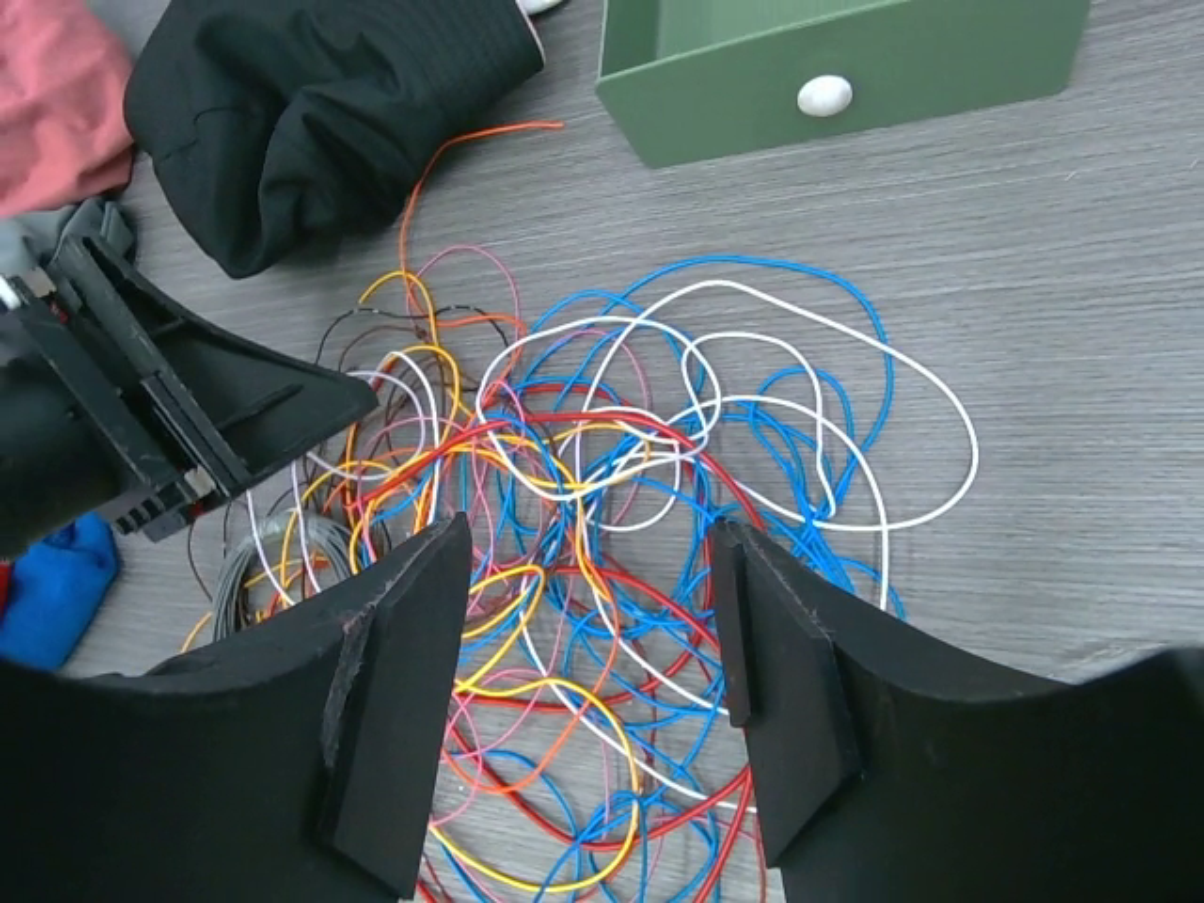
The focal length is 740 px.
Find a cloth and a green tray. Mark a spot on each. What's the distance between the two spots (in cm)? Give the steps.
Cloth: at (290, 121), depth ≈ 36.2 cm
Green tray: at (700, 79), depth ≈ 30.0 cm
Difference in the image plane ≈ 19.5 cm
Depth difference = 36.2 − 30.0 = 6.2 cm
Distance = √(difference in the image plane² + depth difference²) = √(19.5² + 6.2²) = 20.5 cm
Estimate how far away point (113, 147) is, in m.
0.534
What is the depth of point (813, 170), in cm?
33.2
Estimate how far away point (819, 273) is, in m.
0.319
